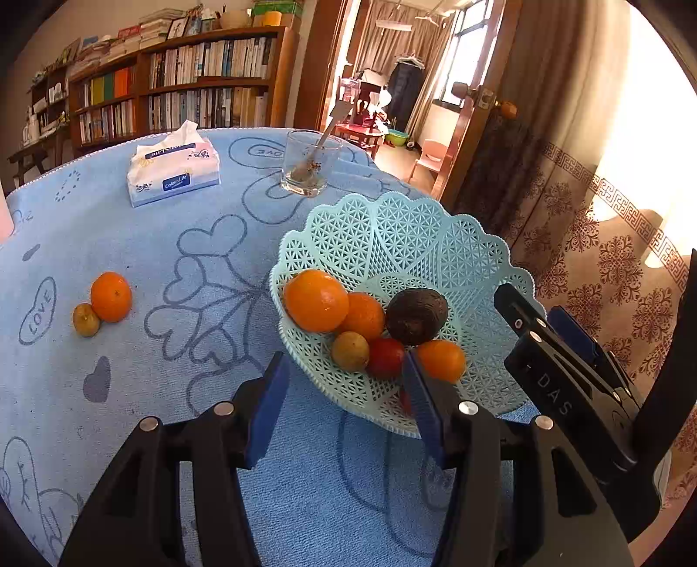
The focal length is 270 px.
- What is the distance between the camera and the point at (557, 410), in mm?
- 75 mm
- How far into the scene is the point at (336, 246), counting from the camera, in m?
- 0.235 m
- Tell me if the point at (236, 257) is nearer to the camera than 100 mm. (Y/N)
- N
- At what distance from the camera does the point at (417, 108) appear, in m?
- 3.603 m
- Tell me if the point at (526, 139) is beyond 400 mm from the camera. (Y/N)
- Y
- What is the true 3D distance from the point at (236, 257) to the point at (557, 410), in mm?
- 257 mm
